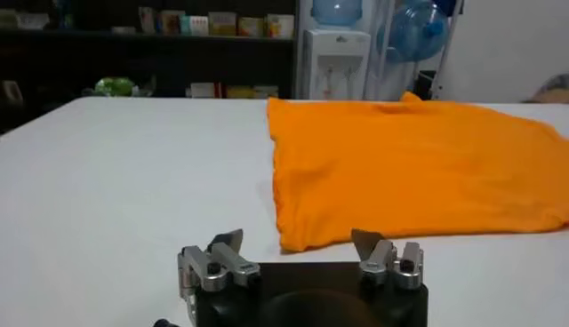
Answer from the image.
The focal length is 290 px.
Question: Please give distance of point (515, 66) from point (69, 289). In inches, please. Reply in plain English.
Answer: Point (515, 66) and point (69, 289) are 99.5 inches apart.

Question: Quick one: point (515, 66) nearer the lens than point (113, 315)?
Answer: No.

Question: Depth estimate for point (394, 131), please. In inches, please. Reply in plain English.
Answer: The z-distance from the camera to point (394, 131) is 20.7 inches.

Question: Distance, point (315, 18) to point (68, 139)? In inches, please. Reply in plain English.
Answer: The estimated distance from point (68, 139) to point (315, 18) is 52.8 inches.

